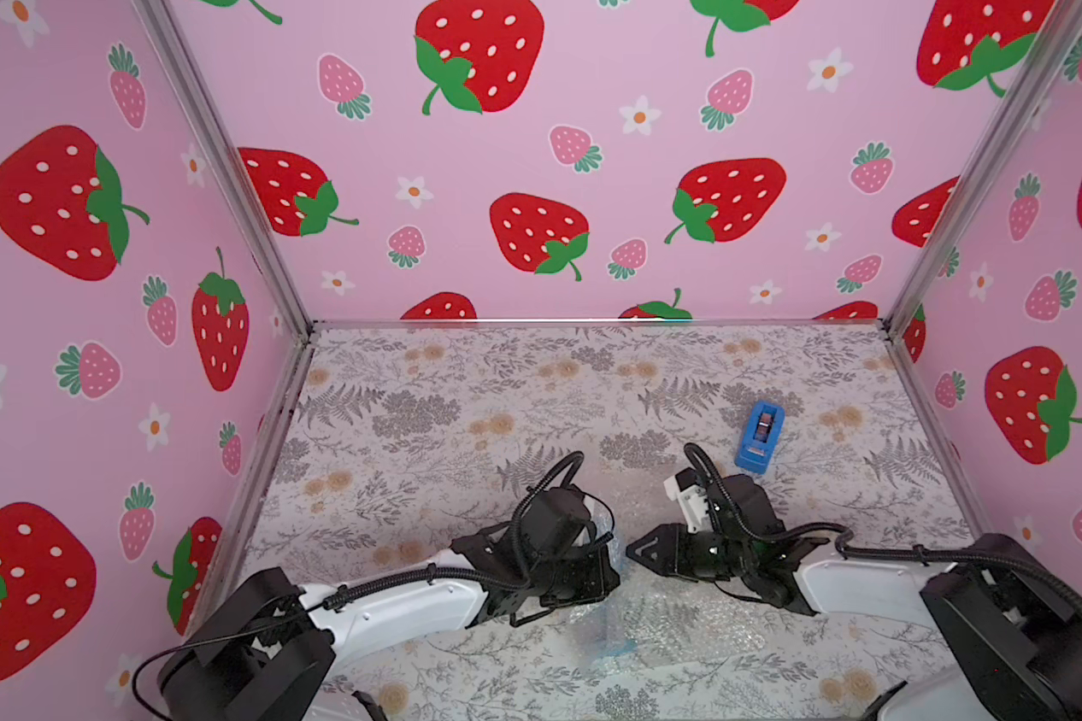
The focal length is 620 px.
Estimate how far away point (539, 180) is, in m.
1.04
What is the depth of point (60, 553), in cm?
68.2
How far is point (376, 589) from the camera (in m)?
0.52
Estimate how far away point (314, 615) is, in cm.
46.6
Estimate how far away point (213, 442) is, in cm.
98.7
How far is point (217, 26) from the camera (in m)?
0.84
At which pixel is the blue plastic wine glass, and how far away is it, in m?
(601, 634), 0.794 m
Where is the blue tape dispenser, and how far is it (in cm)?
(762, 429), 102.6 cm
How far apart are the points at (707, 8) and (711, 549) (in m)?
0.71
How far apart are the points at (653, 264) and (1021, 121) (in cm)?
59.3
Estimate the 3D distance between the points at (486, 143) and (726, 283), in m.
0.52
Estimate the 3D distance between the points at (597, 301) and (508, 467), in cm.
39.6
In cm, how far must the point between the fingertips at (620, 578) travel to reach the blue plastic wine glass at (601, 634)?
7.6
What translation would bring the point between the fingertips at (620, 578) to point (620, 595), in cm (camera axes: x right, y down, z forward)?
0.5, 4.1, 5.4
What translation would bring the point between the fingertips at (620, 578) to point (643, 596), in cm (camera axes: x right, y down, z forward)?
3.9, 4.3, 5.5
